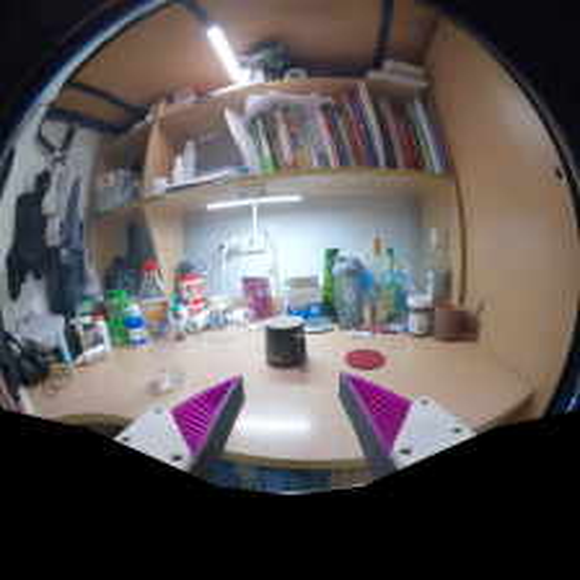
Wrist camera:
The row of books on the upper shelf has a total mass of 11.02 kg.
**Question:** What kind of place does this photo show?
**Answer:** It shows a cluttered desk with shelves built above it.

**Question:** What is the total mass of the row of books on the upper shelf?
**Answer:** 11.02 kg

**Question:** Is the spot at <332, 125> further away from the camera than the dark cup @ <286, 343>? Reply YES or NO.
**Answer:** YES.

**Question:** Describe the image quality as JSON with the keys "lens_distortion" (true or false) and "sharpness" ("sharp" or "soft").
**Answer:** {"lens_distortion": true, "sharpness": "soft"}

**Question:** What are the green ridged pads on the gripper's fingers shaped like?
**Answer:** The ridged pads are purple, not green; they look roughly triangular.

